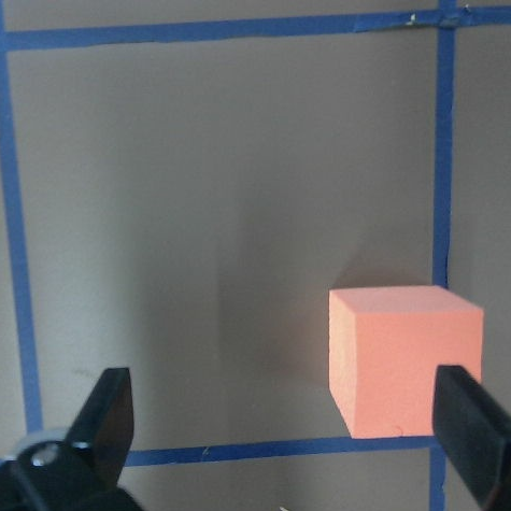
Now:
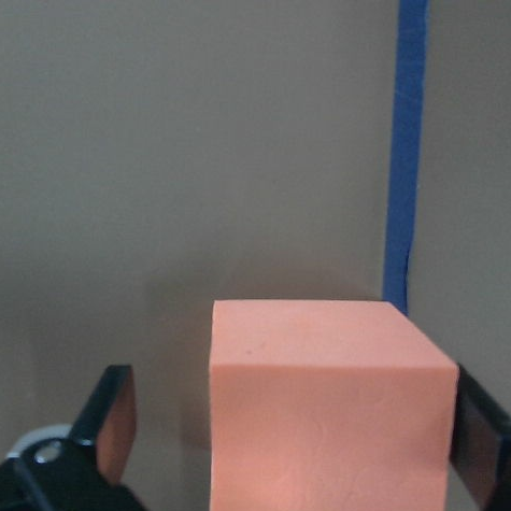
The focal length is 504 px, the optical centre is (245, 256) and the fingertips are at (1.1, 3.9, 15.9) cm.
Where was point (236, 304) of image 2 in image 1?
[345, 291]
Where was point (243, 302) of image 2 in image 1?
[349, 289]
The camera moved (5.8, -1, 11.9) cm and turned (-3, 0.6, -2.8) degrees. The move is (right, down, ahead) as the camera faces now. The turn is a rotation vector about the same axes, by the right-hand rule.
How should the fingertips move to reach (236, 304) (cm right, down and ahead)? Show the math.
Match in image 1: (345, 291)
Lens distortion: small
With the camera's turn undone = (345, 291) rotated by (3, -0.6, 2.8) degrees = (338, 269)
Parallax in x = 338 − 236 = 102 px
Pixels from centre = 338 − 245 = 93 px
Depth = (focal length × move right − pixels from centre × move ahead) / parallax = (504 × 5.8 − 93 × 11.9) / 102 = (2923.2 − 1106.7) / 102 = 1816.5 / 102 = 17.8 cm
Right of the camera = (x − centre x) × depth / focal length = (236 − 245) × 17.8 / 504 = -0.3 cm
Down from the camera = (y − centre y) × depth / focal length = (304 − 256) × 17.8 / 504 = 1.7 cm
From the fingertips = (right, down, depth) − fingertips = (-0.3, 1.7, 17.8) − (1.1, 3.9, 15.9) = (-1.4, -2.2, 1.9) cm
Between the fingers? no
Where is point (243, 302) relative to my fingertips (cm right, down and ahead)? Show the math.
Match in image 1: (349, 289)
Lens distortion: small
With the camera's turn undone = (349, 289) rotated by (3, -0.6, 2.8) degrees = (342, 267)
Parallax in x = 342 − 243 = 99 px
Pixels from centre = 342 − 245 = 97 px
Depth = (focal length × move right − pixels from centre × move ahead) / parallax = (504 × 5.8 − 97 × 11.9) / 99 = (2923.2 − 1154.3) / 99 = 1768.9 / 99 = 17.9 cm
Right of the camera = (x − centre x) × depth / focal length = (243 − 245) × 17.9 / 504 = -0.1 cm
Down from the camera = (y − centre y) × depth / focal length = (302 − 256) × 17.9 / 504 = 1.6 cm
From the fingertips = (right, down, depth) − fingertips = (-0.1, 1.6, 17.9) − (1.1, 3.9, 15.9) = (-1.2, -2.3, 2.0) cm
Between the fingers? no
